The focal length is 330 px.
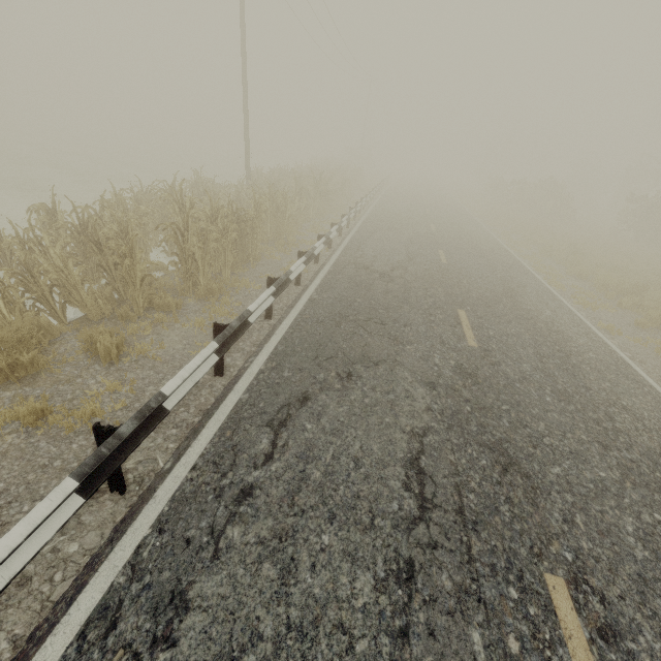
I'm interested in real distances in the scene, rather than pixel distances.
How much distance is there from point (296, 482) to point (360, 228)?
13163 millimetres

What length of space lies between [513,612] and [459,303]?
6690 mm

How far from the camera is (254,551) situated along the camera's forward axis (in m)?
2.82

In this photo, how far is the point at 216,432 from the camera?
12.8ft

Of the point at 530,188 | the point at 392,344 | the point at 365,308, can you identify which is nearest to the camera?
the point at 392,344

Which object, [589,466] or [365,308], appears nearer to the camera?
[589,466]

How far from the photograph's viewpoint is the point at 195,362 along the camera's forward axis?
3.70 metres

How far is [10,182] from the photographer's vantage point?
52.4 feet

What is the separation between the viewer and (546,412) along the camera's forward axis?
4996 millimetres

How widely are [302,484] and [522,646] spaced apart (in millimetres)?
2108

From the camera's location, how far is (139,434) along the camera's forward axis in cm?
299

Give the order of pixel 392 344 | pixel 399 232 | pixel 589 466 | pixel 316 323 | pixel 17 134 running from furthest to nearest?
1. pixel 17 134
2. pixel 399 232
3. pixel 316 323
4. pixel 392 344
5. pixel 589 466

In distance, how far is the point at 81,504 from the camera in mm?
2424

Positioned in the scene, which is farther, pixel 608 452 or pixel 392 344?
pixel 392 344

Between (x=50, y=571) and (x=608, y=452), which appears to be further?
(x=608, y=452)

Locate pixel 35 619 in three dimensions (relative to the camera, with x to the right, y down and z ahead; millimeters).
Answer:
(-2124, 2080, 2381)

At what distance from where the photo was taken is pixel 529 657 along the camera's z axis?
2.42 m

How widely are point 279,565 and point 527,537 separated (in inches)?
93.8

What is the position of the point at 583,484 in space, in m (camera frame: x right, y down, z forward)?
(2.97, 1.82, 3.89)

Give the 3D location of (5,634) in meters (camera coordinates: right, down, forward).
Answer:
(-2.26, 2.11, 2.29)

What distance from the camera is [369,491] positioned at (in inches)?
135
